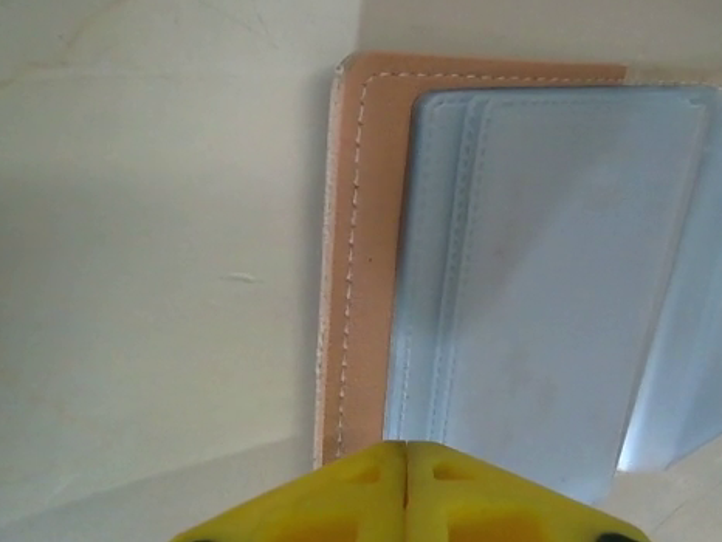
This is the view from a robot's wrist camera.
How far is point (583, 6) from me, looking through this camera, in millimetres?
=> 99
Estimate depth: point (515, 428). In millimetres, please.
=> 119
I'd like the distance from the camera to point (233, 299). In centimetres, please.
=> 8.9
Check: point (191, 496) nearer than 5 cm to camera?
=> No
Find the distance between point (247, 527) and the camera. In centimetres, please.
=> 6.9
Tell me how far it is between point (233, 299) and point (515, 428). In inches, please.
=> 2.5
